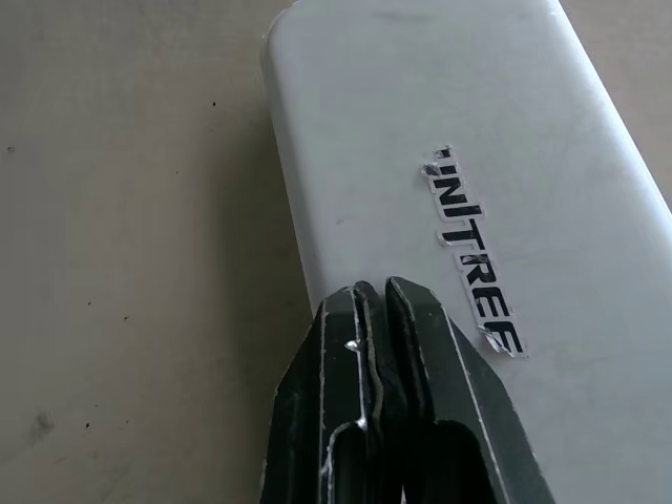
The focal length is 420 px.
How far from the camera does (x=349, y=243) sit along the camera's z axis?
0.099 meters

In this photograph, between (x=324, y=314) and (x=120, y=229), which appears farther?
(x=120, y=229)

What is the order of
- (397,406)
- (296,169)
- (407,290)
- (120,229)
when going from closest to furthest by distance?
(397,406)
(407,290)
(296,169)
(120,229)

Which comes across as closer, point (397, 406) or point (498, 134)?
point (397, 406)

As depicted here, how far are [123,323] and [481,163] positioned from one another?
0.125 meters

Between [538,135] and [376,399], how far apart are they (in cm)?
7.6

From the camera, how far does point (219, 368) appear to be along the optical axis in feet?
0.423

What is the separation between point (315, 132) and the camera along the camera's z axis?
11.2 centimetres

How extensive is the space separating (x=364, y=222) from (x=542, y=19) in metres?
0.072

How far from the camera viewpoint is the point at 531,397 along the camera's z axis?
0.270ft

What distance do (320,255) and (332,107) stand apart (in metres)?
0.042

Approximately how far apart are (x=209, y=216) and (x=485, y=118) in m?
0.092

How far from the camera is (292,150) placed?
0.374 ft

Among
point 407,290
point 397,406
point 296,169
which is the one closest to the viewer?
point 397,406

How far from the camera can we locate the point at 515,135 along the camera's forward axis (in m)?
0.101

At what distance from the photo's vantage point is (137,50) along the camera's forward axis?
173 millimetres

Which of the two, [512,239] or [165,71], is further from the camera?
[165,71]

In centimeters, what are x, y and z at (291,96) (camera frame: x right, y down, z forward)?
(-1.0, -4.2, 11.1)

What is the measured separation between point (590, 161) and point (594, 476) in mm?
67

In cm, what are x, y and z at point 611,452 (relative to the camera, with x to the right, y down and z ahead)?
(5.4, 3.8, 7.8)

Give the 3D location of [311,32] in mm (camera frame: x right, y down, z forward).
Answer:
(-5, -62, 116)

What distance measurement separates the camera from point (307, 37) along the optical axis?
0.380ft

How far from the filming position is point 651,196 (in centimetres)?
9.2
